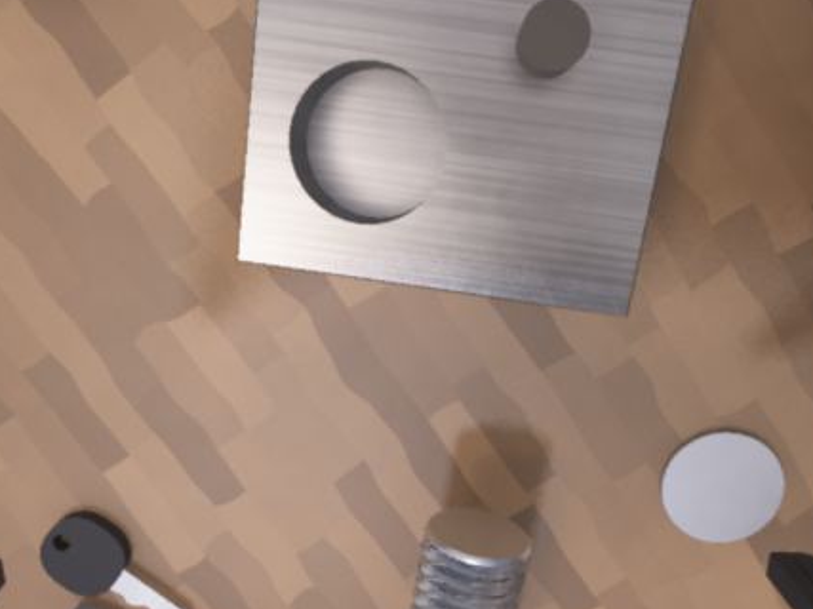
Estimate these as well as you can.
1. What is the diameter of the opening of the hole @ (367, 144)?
0.026 m
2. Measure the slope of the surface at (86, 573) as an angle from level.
0 degrees
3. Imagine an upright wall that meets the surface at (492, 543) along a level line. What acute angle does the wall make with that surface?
0 degrees
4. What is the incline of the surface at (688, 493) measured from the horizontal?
0 degrees
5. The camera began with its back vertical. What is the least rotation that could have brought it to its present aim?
78 degrees
